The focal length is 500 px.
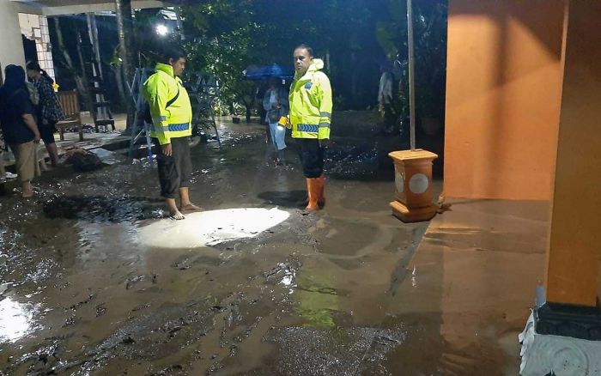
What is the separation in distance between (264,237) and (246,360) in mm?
2402

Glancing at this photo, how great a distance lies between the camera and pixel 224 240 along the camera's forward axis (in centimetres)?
536

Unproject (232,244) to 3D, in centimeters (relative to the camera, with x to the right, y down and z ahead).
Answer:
(-72, 59, 524)

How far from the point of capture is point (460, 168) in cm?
597

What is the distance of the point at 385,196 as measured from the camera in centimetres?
693

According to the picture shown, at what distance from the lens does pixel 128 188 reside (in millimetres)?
8289

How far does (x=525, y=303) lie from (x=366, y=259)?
4.87 ft

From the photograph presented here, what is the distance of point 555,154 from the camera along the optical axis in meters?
2.48

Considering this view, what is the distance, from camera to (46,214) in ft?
22.6

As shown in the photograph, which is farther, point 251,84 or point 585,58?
point 251,84

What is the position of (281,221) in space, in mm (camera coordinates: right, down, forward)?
(-231, 406, 5977)

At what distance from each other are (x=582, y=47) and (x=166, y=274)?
3.66 meters

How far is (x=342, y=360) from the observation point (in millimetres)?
2994

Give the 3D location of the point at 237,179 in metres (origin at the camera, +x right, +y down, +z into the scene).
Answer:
(-1.08, -0.14, 8.58)

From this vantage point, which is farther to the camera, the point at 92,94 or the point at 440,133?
the point at 92,94

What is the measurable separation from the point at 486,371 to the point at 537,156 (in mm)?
3626

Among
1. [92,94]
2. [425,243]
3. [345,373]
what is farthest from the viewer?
[92,94]

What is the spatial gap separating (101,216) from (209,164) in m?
3.60

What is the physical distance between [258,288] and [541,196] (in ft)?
11.9

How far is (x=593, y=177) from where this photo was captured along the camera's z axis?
240cm

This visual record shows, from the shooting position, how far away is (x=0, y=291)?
14.4ft

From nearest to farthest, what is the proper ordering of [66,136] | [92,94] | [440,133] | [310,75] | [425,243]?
1. [425,243]
2. [310,75]
3. [440,133]
4. [66,136]
5. [92,94]

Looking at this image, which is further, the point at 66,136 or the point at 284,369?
the point at 66,136
